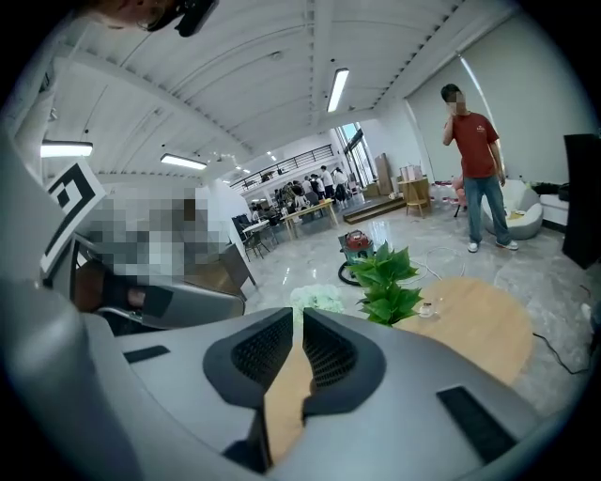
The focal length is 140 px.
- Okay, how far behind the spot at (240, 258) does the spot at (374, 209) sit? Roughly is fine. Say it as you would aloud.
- four feet
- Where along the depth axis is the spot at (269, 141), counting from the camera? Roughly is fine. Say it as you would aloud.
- eleven feet
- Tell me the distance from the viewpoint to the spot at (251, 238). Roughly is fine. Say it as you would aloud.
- eleven feet
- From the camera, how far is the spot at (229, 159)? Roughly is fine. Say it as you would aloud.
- eleven feet
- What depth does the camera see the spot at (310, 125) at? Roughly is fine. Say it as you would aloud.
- eleven feet
